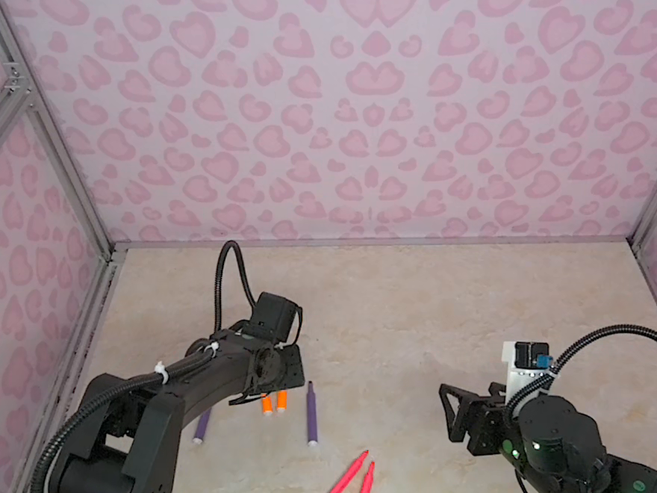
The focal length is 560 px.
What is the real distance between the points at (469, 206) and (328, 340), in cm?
43.1
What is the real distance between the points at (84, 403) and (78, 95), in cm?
69.9
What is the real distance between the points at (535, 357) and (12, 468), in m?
0.863
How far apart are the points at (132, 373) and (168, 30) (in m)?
0.597
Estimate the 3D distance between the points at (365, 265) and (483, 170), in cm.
31.0
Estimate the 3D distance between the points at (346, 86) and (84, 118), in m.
0.485
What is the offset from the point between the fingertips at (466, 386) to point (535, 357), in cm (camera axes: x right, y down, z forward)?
5.3, -5.3, -11.7
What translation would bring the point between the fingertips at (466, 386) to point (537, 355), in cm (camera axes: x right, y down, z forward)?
5.6, -5.6, -11.6
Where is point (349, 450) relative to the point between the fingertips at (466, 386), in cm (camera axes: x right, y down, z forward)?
-15.8, 13.5, 17.3
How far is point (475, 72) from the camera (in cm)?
97.5
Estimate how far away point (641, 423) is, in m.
0.965
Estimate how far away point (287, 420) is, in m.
0.966
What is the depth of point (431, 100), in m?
1.015
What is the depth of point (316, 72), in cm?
97.7
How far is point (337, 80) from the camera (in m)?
0.982
